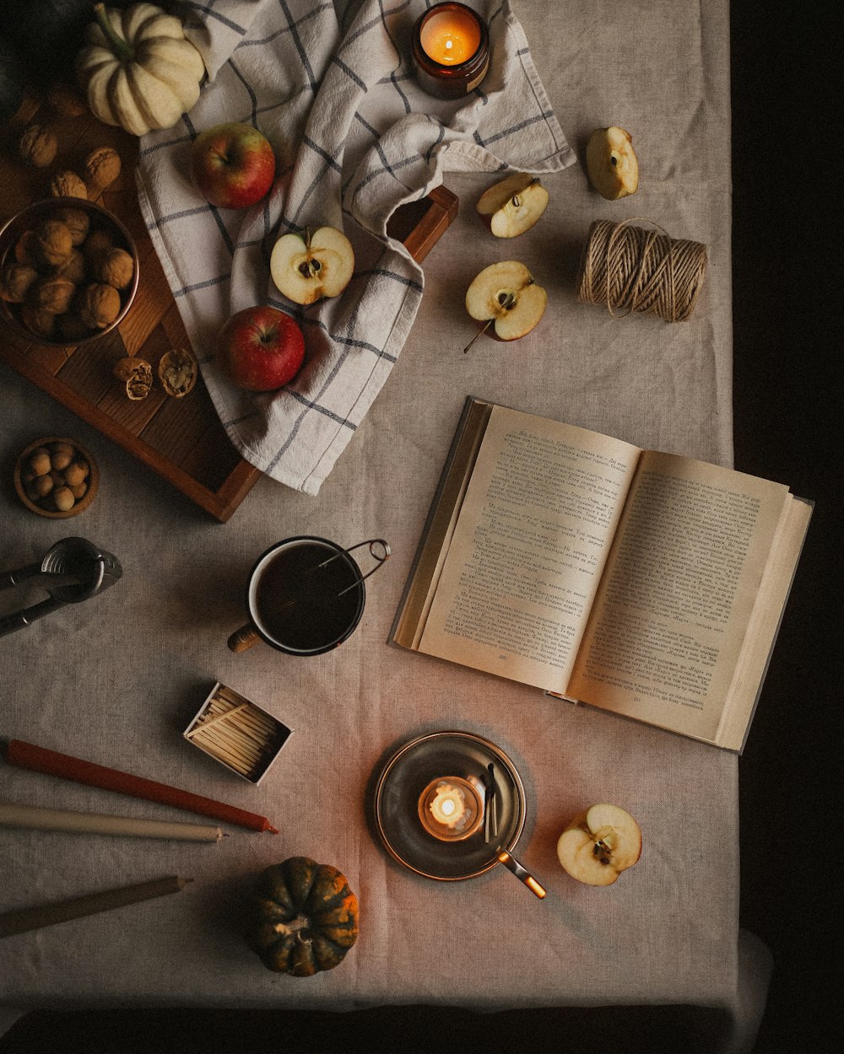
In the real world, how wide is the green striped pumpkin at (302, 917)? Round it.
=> 0.08 metres.
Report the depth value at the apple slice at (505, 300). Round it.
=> 0.96 metres.
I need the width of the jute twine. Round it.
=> 0.09 metres.
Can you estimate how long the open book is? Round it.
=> 0.28 metres.
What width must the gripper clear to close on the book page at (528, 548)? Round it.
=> 0.12 metres.
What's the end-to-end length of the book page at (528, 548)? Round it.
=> 0.20 metres.
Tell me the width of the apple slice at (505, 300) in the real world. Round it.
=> 0.06 metres.
